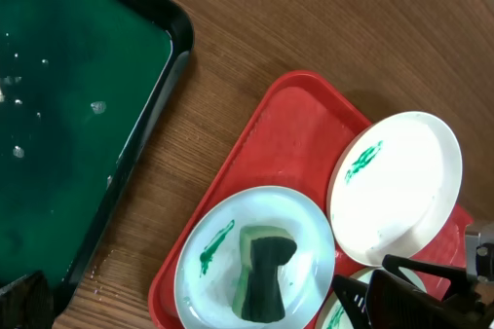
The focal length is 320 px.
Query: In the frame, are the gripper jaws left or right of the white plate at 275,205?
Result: left
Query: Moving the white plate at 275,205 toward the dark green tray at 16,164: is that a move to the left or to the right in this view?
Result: left
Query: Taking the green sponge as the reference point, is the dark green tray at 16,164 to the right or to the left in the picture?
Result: left
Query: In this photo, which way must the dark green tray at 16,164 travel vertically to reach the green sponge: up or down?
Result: down
